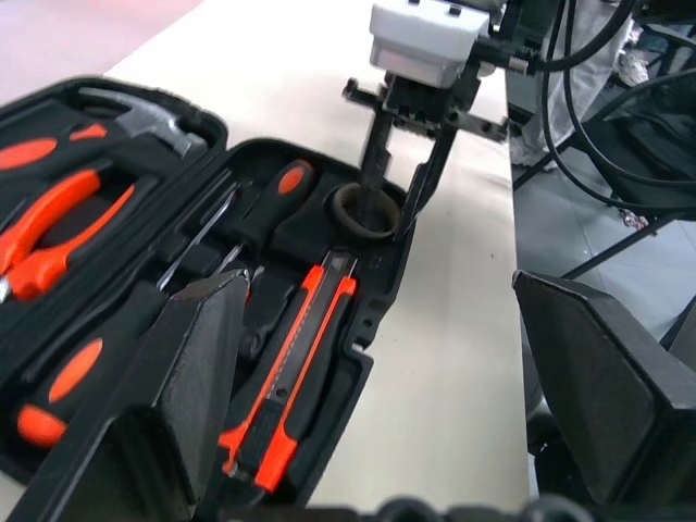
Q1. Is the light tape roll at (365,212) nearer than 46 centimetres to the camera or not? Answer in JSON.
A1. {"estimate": true}

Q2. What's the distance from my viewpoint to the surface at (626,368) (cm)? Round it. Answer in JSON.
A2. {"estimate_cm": 6}

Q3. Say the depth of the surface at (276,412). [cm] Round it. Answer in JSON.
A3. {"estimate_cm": 19}

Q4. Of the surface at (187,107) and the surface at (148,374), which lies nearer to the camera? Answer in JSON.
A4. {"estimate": "surface at (148,374)"}

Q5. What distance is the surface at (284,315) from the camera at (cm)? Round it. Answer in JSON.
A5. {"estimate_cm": 23}

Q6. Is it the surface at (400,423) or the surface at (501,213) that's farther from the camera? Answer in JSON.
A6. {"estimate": "surface at (501,213)"}

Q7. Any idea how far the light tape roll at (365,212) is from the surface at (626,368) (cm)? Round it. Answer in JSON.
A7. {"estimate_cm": 23}

